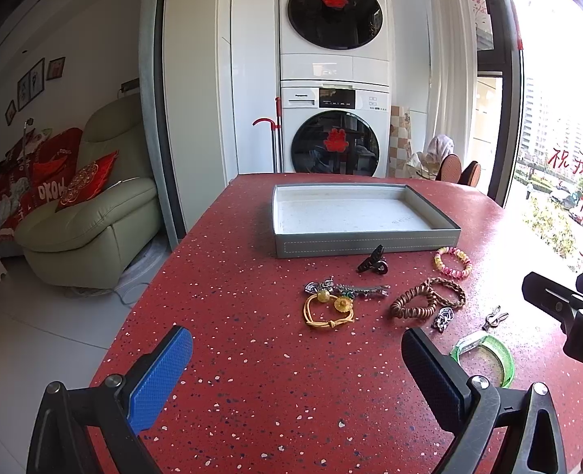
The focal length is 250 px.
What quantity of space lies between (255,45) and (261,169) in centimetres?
74.7

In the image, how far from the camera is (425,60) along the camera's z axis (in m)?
1.129

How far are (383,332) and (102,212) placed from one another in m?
1.017

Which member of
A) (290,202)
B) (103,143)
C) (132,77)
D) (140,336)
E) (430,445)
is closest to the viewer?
(430,445)

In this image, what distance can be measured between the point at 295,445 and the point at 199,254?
295 mm

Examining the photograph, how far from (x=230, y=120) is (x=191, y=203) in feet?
1.585

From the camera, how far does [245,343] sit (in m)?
0.219

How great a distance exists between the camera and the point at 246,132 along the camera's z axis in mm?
1317

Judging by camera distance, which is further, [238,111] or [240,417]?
[238,111]

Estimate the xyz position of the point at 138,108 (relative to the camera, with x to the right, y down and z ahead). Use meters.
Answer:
(-0.931, -0.802, 1.171)

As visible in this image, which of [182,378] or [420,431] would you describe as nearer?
[420,431]

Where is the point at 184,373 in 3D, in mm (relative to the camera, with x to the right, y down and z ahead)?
(-98, 121, 186)

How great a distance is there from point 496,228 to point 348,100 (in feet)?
3.489

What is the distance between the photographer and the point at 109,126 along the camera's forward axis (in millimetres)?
1185

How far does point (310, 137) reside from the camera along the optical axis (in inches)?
51.32

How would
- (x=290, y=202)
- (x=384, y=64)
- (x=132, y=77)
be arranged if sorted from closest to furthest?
(x=290, y=202), (x=384, y=64), (x=132, y=77)

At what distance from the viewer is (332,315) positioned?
24.6 cm

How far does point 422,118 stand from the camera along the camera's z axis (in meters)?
1.327

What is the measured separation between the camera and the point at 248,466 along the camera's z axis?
0.383 ft

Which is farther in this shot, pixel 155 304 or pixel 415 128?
pixel 415 128

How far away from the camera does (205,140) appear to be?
1.040 metres

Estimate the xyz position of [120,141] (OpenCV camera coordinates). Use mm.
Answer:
(-1049, -611, 1200)

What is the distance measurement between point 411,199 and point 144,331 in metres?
0.529
